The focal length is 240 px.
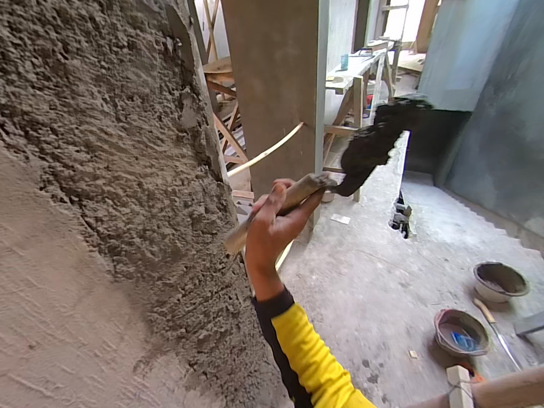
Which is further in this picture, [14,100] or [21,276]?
[21,276]

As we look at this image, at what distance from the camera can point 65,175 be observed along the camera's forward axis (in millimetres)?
362

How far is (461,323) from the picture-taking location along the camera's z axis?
4.604 feet

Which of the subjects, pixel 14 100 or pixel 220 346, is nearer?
pixel 14 100

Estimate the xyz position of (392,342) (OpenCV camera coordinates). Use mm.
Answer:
(702, 808, 1393)

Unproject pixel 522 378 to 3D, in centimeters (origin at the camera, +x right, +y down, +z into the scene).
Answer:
(120.5, 83.8, 114.8)

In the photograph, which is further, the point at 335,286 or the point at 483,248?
the point at 483,248

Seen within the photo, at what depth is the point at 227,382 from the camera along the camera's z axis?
41.04 inches

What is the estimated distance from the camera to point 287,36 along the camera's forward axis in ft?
3.711

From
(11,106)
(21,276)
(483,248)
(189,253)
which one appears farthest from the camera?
(483,248)

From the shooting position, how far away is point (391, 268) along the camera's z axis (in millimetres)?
1750

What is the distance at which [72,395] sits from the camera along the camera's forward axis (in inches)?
17.38

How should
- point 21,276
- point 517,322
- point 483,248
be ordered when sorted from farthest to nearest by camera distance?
point 483,248, point 517,322, point 21,276

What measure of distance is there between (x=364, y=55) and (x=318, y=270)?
1.837 metres

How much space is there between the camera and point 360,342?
1.383m

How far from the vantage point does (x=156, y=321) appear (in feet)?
1.922

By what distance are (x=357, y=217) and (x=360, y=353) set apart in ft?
3.604

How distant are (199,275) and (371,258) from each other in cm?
151.3

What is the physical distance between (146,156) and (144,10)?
0.246 meters

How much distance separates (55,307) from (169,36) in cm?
51.2

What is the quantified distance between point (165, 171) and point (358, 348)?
1.423 metres

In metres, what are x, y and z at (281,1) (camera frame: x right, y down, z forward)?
(0.043, -0.899, 1.063)

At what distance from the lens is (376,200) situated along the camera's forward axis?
2272 millimetres
